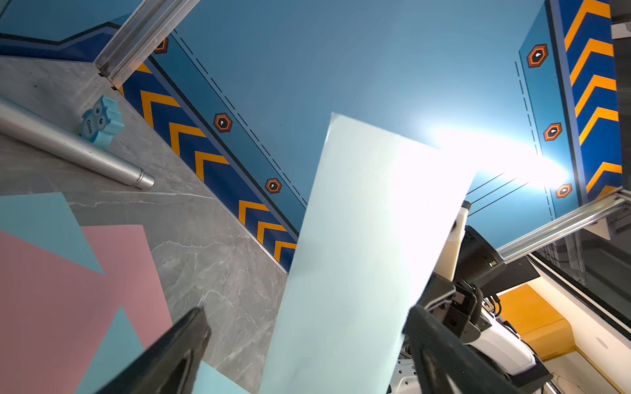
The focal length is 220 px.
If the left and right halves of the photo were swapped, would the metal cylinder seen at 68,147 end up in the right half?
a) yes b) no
a)
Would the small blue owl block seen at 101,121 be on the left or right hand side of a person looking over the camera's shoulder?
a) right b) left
b)
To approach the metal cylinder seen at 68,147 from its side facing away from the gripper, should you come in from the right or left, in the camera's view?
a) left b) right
a)
